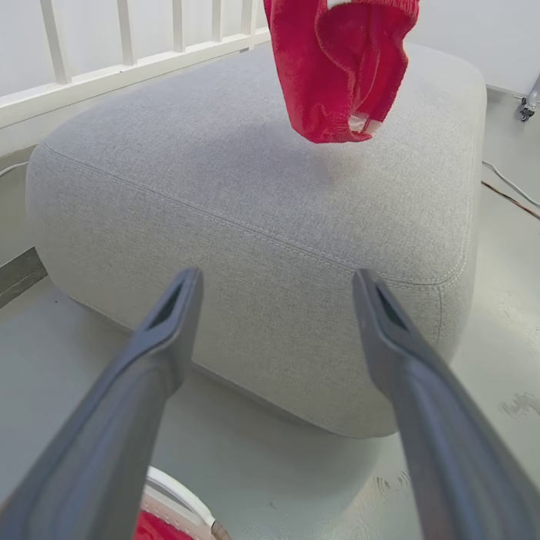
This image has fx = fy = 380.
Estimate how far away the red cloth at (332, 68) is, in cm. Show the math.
Actual size ≈ 11.1 cm
Edge pixels: (277, 68), (406, 68)
Size in the image = 406 - 277 = 129 px
Distance from the camera = focal length * actual size / size in the image = 380 * 11.1 / 129 = 32.7 cm
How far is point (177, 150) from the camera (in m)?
0.403
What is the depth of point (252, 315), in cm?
36.9
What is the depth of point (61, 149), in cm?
41.9
